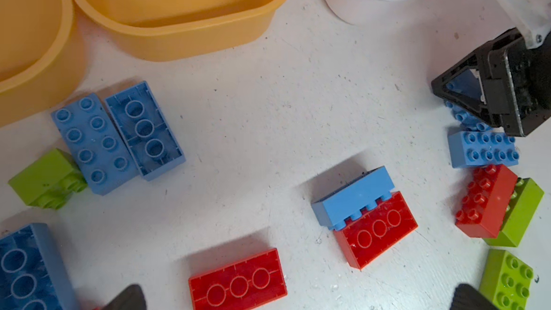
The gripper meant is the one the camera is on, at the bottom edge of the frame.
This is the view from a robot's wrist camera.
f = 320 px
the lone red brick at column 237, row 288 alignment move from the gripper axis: 0.041 metres left, 0.109 metres down.
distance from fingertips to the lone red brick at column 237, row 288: 0.148 metres.
